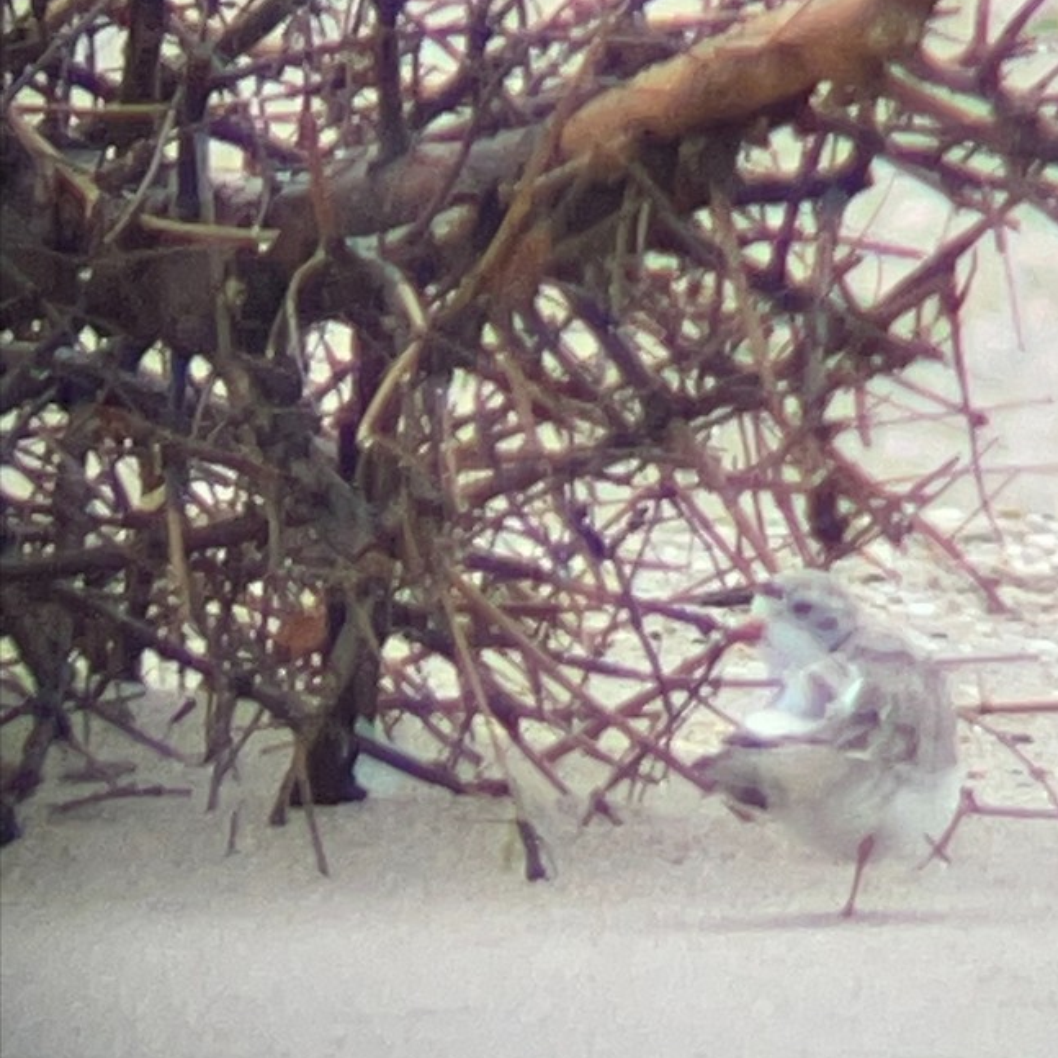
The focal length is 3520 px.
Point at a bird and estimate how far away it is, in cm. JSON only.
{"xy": [842, 730], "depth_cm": 133.4}
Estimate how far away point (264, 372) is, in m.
1.366
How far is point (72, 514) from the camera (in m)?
1.467
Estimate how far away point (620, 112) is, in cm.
122.5
